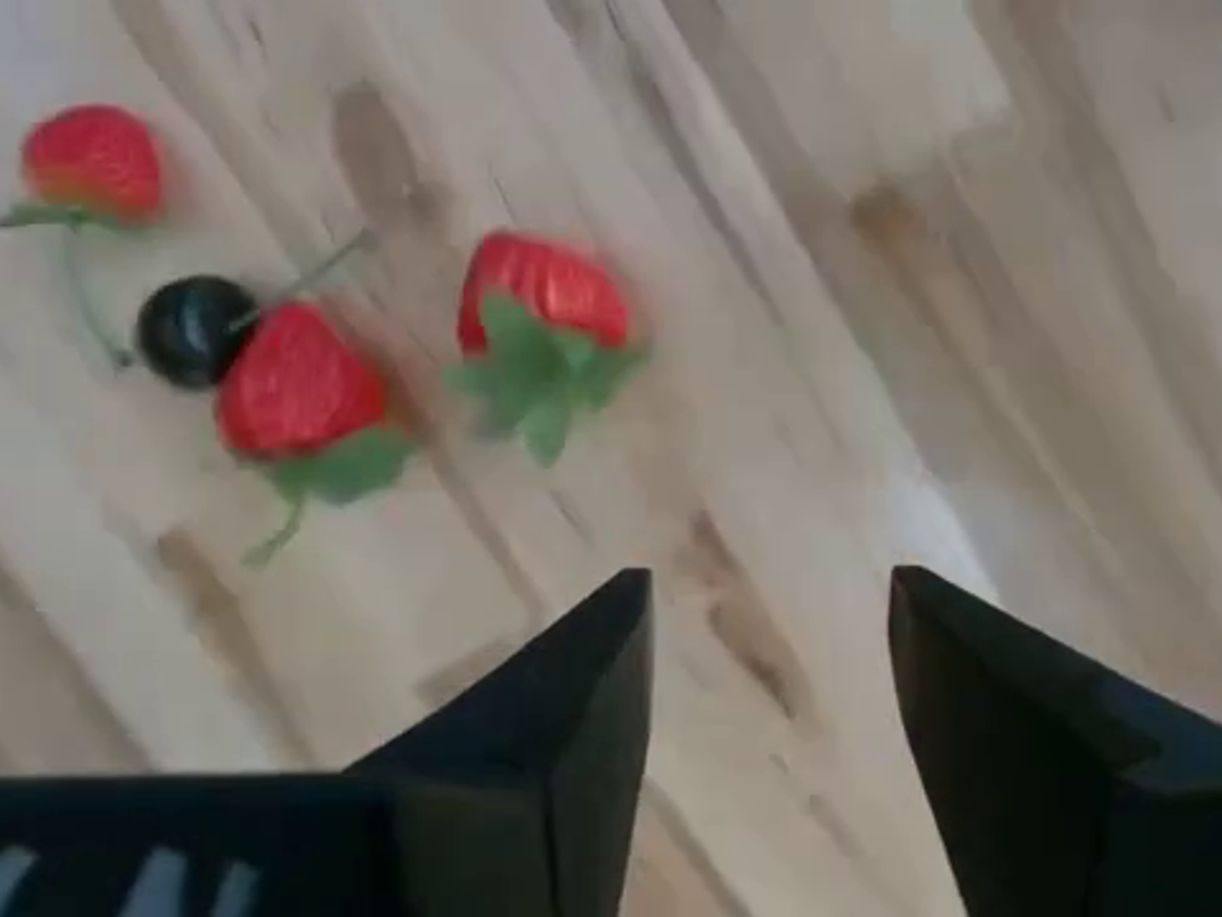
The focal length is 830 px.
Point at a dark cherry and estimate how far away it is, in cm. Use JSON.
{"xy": [197, 317], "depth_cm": 16.6}
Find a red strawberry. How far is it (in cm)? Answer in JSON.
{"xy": [306, 393], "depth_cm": 16.0}
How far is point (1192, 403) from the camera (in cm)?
15.0
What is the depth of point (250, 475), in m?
0.20
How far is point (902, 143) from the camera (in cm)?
14.8
